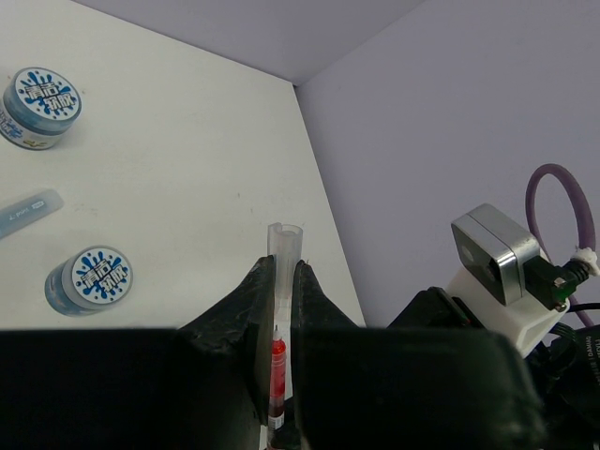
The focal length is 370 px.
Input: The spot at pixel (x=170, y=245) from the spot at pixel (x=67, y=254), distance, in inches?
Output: 5.3 in
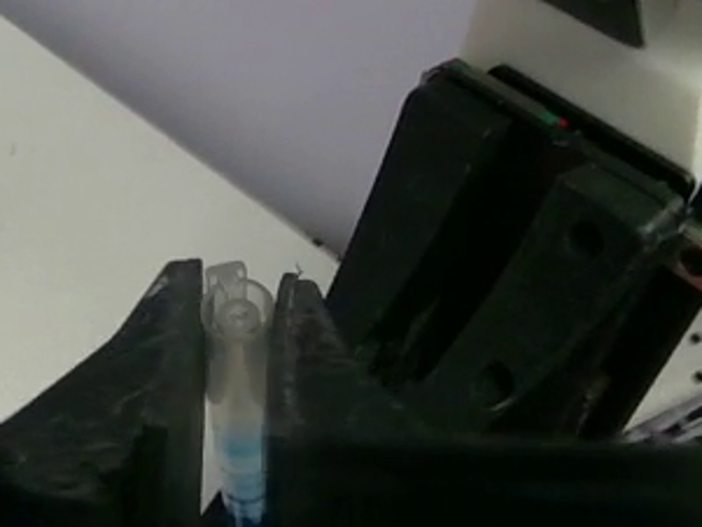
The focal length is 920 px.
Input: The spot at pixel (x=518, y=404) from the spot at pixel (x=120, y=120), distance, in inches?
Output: 26.7 in
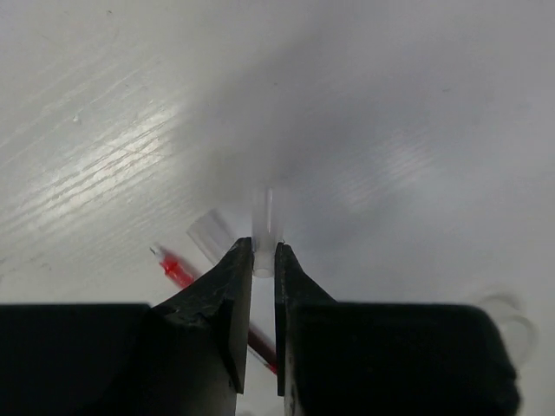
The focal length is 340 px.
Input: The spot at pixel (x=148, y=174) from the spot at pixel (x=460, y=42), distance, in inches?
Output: 6.5 in
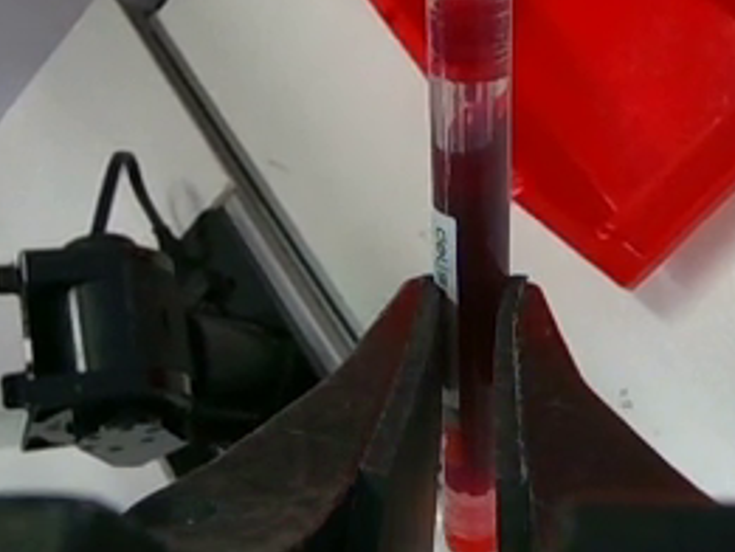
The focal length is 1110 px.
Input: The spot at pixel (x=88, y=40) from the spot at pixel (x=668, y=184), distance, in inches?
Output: 17.1 in
